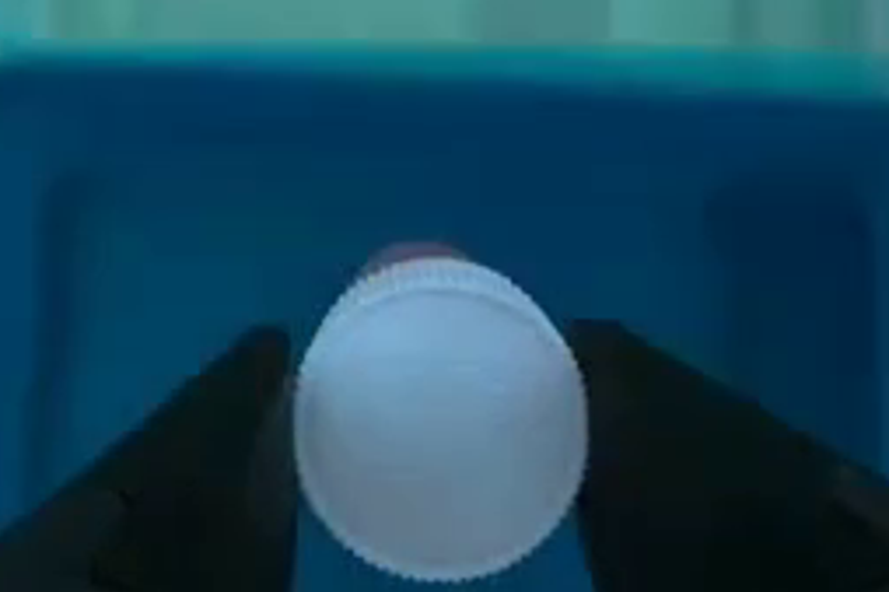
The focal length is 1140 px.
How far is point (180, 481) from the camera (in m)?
0.072
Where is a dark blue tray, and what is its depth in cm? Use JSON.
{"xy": [820, 239], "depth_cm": 30.9}
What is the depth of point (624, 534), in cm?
8.8
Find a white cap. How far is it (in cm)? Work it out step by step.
Position in the image: (439, 387)
Opposite edges: (441, 260), (441, 579)
Size in pixels = 579 - 260 = 319 px
Physical size: about 2.6 cm
Depth = focal length * physical size / size in pixels = 1140 * 2.6 / 319 = 9.3 cm
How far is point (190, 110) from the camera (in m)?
0.273
